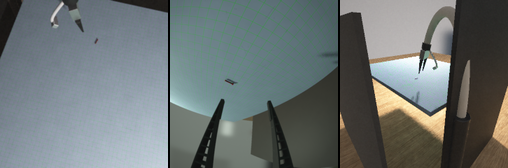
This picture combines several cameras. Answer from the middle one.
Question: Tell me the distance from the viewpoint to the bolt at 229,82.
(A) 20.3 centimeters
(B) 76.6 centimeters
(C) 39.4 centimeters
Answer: A

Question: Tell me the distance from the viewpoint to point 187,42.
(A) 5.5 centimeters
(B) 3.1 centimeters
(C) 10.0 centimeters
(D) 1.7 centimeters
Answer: C

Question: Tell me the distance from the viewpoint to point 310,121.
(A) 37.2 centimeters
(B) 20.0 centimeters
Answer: A

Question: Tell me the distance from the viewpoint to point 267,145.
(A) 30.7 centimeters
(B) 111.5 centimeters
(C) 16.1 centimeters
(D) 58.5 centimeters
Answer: D

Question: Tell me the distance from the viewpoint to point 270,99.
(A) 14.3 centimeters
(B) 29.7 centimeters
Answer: B

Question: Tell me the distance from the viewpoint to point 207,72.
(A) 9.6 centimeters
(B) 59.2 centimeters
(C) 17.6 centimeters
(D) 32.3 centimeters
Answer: C

